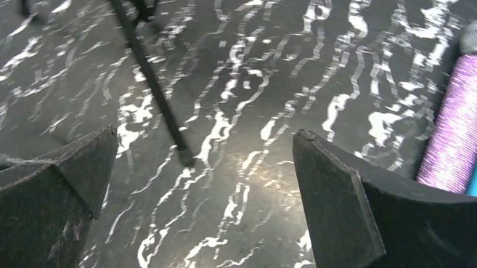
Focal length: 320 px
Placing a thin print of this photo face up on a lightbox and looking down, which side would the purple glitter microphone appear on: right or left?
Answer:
Right
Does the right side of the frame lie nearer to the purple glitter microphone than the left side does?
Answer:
Yes
